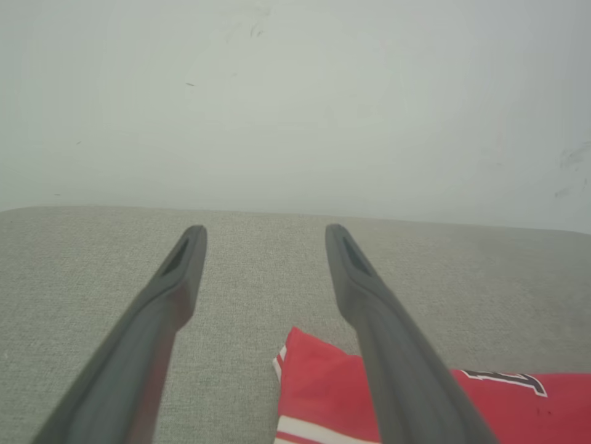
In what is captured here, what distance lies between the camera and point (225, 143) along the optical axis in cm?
57.2

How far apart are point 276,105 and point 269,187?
162 mm

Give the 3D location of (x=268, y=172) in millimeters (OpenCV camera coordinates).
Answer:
(-56, -102, 610)

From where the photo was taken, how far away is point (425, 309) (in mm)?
315

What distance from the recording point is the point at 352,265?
87 mm

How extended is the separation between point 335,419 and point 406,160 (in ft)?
1.78

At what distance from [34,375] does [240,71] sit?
1.642 feet

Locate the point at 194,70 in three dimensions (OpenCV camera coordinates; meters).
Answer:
(-0.176, -0.265, 0.506)

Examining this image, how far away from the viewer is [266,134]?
57.4cm

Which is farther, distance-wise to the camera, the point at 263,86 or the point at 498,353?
the point at 263,86

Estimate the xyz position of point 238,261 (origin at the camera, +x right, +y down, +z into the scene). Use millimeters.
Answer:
(-66, 45, 349)

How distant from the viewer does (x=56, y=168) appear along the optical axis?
1.809 feet

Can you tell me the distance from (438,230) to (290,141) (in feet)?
1.01

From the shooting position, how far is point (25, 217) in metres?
0.39

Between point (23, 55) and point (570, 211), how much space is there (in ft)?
3.94

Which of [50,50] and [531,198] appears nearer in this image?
[50,50]

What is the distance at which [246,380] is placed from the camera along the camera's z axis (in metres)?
0.23

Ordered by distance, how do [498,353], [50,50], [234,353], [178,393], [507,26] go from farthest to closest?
1. [507,26]
2. [50,50]
3. [498,353]
4. [234,353]
5. [178,393]

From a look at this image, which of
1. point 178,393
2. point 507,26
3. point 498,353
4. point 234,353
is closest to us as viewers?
point 178,393

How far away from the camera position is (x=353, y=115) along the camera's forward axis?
580 mm

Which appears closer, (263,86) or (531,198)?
(263,86)

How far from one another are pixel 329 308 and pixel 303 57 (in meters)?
0.44

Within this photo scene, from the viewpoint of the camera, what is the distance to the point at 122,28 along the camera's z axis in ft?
1.52
